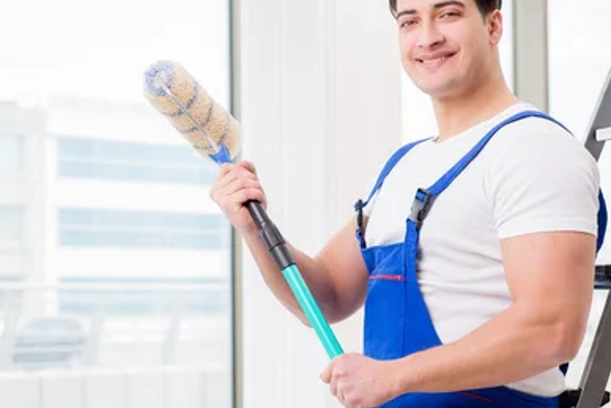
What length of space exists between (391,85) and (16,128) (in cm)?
84

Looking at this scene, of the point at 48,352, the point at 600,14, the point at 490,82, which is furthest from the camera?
the point at 600,14

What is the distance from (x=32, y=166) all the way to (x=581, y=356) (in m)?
1.85

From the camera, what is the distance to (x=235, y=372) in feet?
8.41

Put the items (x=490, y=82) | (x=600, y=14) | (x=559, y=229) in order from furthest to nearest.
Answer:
1. (x=600, y=14)
2. (x=490, y=82)
3. (x=559, y=229)

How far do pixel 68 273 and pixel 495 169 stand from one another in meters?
1.15

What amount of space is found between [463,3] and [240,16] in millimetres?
1031

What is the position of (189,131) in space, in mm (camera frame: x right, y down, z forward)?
(-187, -117, 1705)

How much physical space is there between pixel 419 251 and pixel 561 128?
27 centimetres

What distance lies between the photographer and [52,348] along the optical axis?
228 centimetres

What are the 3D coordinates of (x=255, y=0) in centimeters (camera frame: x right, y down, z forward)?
(-12, -48, 252)

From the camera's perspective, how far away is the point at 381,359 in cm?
158

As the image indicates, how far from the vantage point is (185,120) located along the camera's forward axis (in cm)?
169

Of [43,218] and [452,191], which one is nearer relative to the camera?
[452,191]

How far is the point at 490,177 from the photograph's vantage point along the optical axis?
1.50 metres

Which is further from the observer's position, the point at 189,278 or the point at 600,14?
the point at 600,14

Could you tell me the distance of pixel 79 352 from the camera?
2312 millimetres

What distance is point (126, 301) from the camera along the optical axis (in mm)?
2397

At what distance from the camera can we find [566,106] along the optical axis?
3282 millimetres

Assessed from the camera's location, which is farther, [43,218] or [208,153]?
[43,218]

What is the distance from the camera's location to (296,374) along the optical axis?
2.38m

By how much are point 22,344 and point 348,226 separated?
818 millimetres

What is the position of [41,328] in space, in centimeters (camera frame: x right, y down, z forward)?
(-57, 27, 227)
